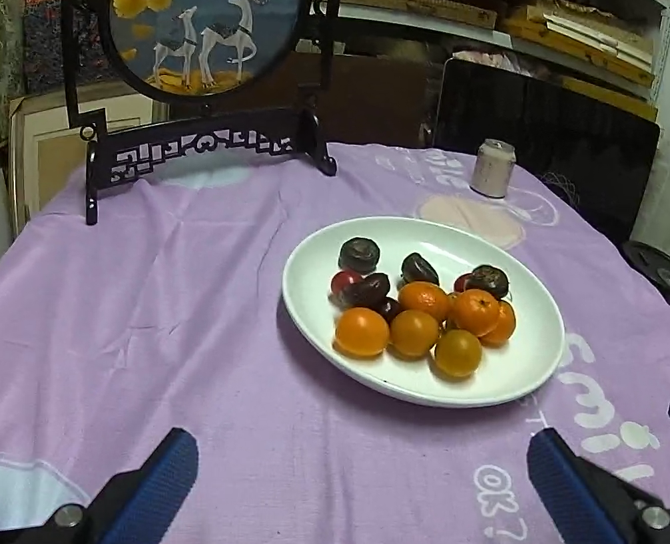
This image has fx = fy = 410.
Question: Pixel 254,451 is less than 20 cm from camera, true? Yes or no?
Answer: No.

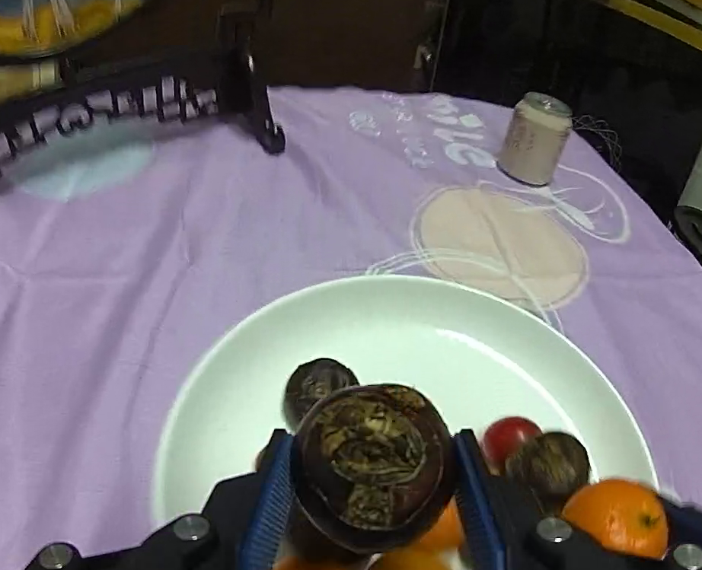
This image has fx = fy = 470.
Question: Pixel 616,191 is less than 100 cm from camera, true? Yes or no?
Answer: Yes.

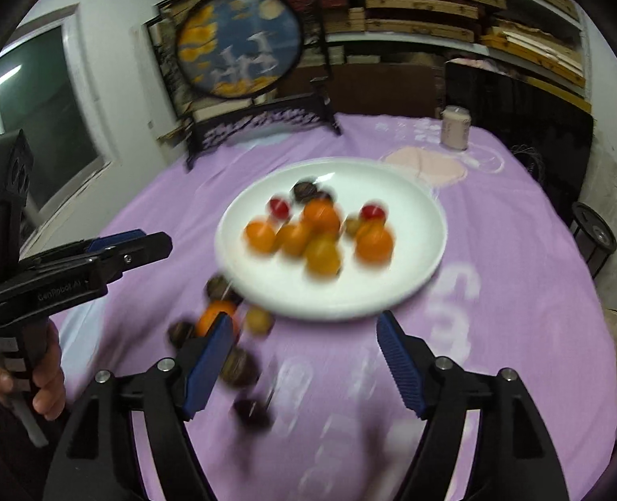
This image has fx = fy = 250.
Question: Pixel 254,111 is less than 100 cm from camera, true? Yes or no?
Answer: Yes.

